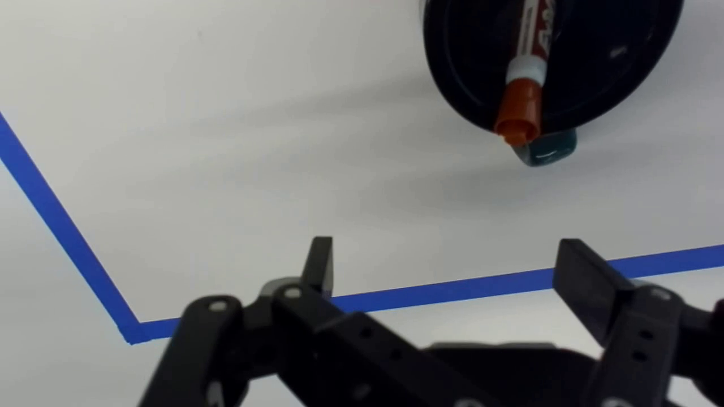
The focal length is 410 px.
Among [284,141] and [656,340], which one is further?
[284,141]

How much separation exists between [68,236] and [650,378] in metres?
0.41

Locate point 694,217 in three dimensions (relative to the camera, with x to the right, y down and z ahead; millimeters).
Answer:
(253, 10, 319)

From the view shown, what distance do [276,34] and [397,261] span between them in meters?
0.20

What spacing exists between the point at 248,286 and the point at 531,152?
0.876 ft

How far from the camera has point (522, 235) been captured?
0.33m

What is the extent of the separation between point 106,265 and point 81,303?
0.202 feet

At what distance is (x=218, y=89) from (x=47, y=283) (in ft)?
0.86

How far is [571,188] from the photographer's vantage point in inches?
12.24

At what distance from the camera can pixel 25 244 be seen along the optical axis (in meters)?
0.36

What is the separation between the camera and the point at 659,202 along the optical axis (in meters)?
0.31

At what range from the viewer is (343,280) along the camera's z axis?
36.3 centimetres

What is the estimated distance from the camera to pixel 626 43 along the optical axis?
0.18 meters

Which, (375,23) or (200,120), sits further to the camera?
(200,120)

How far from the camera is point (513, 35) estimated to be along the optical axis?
19.9 centimetres

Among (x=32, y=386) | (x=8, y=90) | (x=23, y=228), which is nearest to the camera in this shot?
(x=8, y=90)

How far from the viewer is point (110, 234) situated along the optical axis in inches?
13.81

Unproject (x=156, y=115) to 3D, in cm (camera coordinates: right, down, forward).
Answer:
(-14.8, -6.4, 29.5)

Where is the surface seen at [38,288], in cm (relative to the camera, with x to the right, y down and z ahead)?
(-30.3, 7.7, 38.6)

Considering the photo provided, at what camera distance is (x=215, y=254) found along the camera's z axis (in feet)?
1.17

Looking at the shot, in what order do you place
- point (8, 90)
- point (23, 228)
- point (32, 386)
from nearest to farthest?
1. point (8, 90)
2. point (23, 228)
3. point (32, 386)

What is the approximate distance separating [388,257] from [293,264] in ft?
0.27
